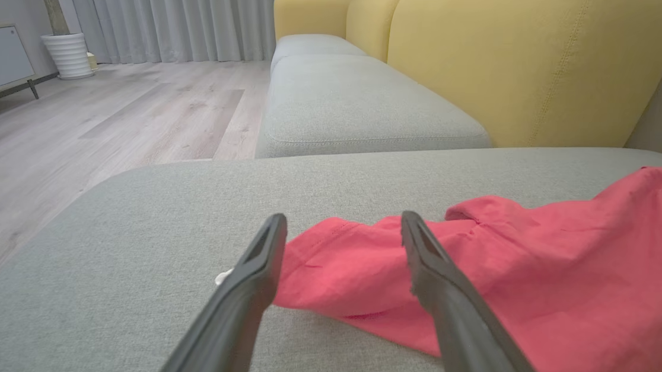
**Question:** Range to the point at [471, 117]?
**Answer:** 76.7 cm

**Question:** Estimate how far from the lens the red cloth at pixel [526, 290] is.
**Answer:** 19.5 cm

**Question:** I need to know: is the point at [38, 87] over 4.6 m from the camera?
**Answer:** Nope

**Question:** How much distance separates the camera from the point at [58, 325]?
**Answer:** 21.5 cm

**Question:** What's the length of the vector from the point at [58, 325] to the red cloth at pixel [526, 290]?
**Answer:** 35.0 cm

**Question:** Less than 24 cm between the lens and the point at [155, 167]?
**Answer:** Nope

